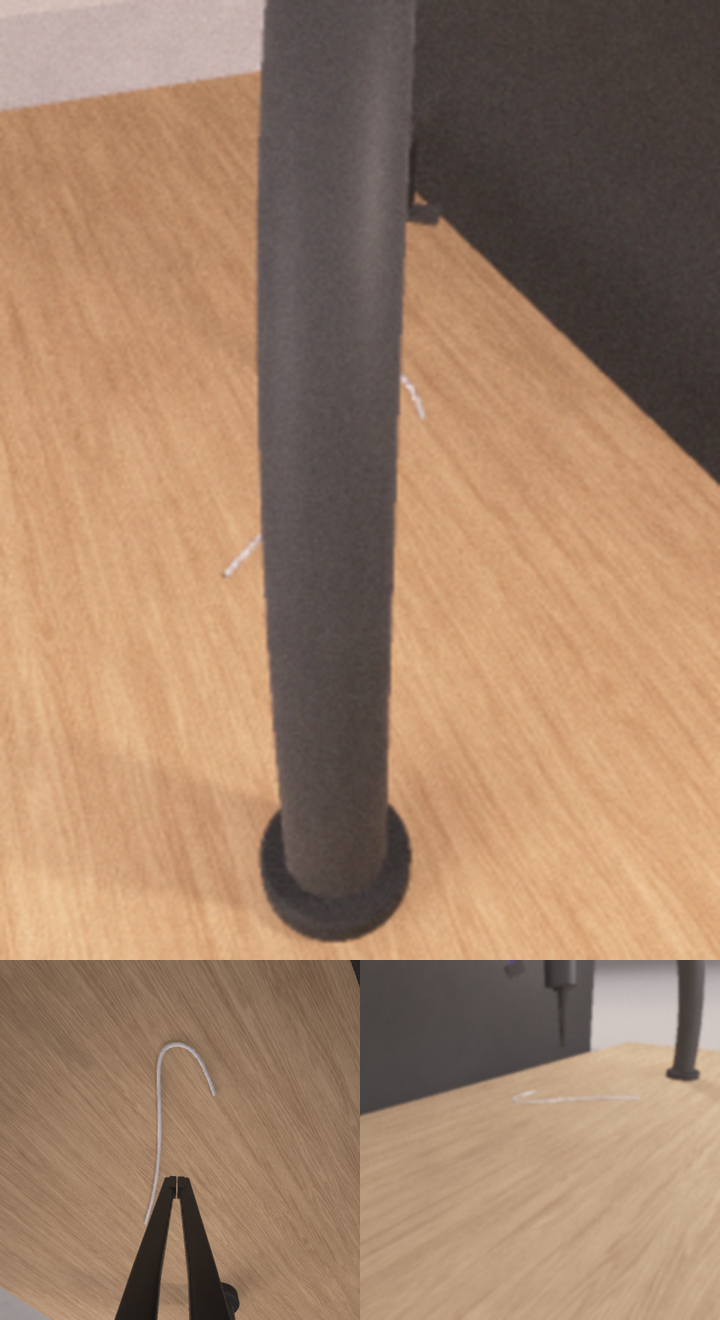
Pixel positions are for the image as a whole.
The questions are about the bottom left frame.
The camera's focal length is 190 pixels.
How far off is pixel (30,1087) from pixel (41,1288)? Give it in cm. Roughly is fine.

46cm

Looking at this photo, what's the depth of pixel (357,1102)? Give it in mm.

252mm

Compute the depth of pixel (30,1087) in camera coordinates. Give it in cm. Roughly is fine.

26cm

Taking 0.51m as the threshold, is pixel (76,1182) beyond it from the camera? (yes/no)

No

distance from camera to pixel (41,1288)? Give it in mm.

426mm

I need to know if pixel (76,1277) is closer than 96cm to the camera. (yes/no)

Yes

